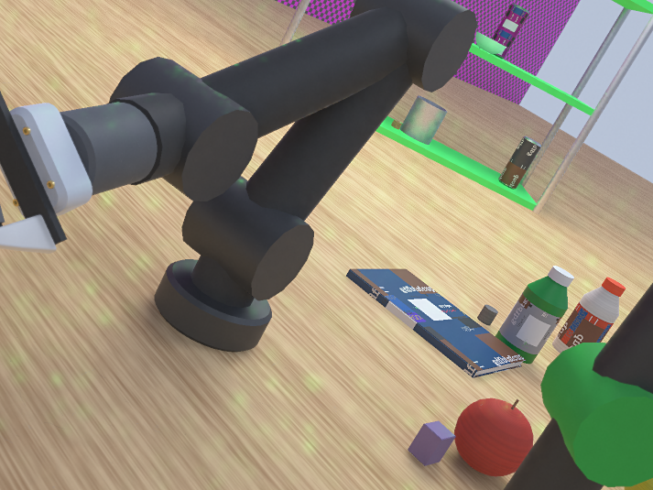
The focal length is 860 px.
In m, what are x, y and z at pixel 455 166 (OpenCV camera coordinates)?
(0.326, -0.199, 2.173)

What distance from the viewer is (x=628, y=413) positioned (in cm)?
47.3

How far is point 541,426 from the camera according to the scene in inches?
37.02

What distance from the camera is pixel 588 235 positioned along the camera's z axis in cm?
228.4

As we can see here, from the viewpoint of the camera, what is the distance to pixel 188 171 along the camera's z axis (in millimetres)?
619

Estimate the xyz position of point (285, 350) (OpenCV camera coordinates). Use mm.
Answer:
(-39, 99, 803)

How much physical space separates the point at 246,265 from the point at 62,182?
230 millimetres

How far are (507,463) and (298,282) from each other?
332mm

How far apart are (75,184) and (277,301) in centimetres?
40.8

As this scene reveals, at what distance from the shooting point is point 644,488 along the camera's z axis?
2.730 feet

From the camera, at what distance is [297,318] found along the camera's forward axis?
88.3 centimetres

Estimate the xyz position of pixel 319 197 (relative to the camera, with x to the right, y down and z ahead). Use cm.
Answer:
(-0.6, -4.1, 74.8)

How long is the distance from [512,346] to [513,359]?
0.039 m

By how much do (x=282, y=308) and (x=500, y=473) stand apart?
0.902 feet

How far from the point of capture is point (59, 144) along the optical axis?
0.512 meters

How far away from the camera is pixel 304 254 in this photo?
0.760 m

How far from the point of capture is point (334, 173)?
747 mm

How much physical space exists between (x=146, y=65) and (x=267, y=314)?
24.7 centimetres

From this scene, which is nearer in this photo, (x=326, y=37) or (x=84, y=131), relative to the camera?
(x=84, y=131)
